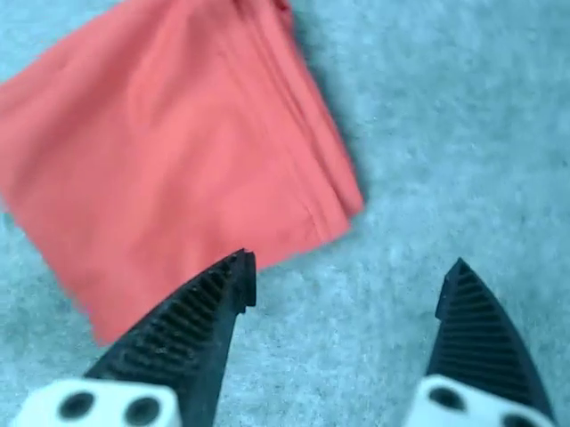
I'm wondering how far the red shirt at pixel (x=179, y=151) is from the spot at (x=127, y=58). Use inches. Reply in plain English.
The distance from the spot at (x=127, y=58) to the red shirt at pixel (x=179, y=151) is 2.1 in.
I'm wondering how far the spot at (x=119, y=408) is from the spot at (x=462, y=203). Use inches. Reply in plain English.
The distance from the spot at (x=462, y=203) to the spot at (x=119, y=408) is 7.6 in.
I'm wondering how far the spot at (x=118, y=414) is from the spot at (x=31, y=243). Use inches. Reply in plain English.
The distance from the spot at (x=31, y=243) to the spot at (x=118, y=414) is 8.3 in.
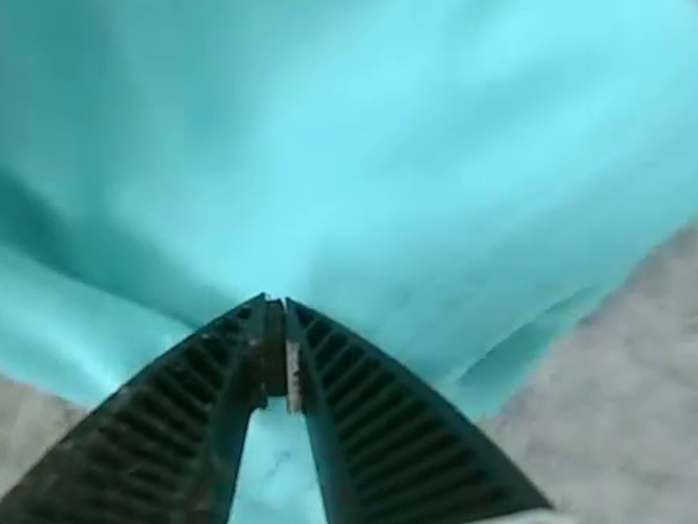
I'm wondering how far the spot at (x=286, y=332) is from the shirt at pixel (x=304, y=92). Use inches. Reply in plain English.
The distance from the shirt at pixel (x=304, y=92) to the spot at (x=286, y=332) is 1.7 in.
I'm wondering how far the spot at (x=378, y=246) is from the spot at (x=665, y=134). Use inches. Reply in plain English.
The distance from the spot at (x=665, y=134) to the spot at (x=378, y=246) is 2.2 in.
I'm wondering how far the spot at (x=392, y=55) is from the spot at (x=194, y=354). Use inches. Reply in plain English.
The distance from the spot at (x=194, y=354) to the spot at (x=392, y=55) is 2.4 in.
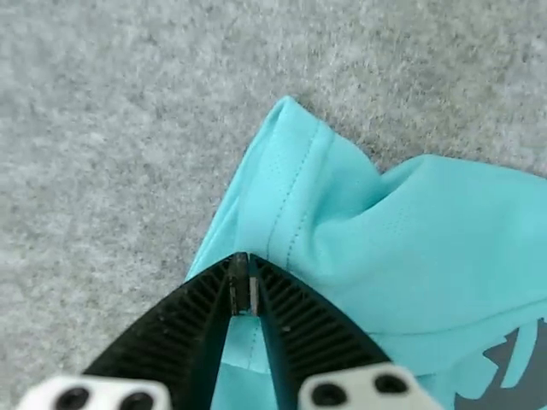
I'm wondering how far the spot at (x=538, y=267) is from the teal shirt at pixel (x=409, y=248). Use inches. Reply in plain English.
The distance from the teal shirt at pixel (x=409, y=248) to the spot at (x=538, y=267) is 1.9 in.
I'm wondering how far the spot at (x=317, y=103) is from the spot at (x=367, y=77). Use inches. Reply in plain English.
The distance from the spot at (x=367, y=77) to the spot at (x=317, y=103) is 0.8 in.
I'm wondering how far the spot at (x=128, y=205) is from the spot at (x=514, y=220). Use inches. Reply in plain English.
The distance from the spot at (x=514, y=220) to the spot at (x=128, y=205) is 5.2 in.
